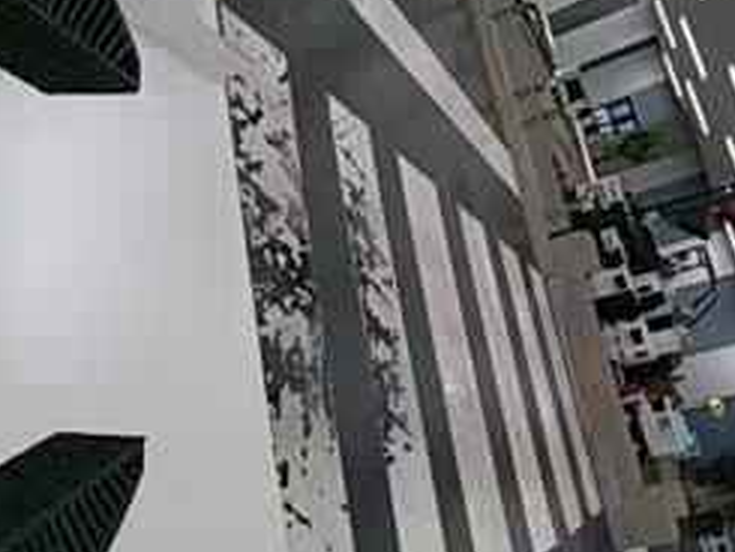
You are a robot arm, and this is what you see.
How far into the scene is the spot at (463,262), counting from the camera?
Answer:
408.8 centimetres
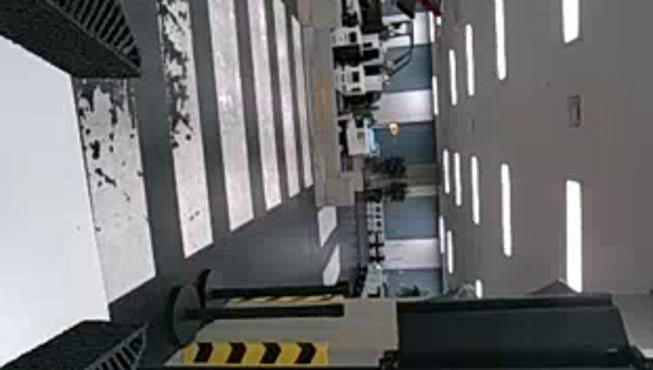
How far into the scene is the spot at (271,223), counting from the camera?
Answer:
434.5 centimetres
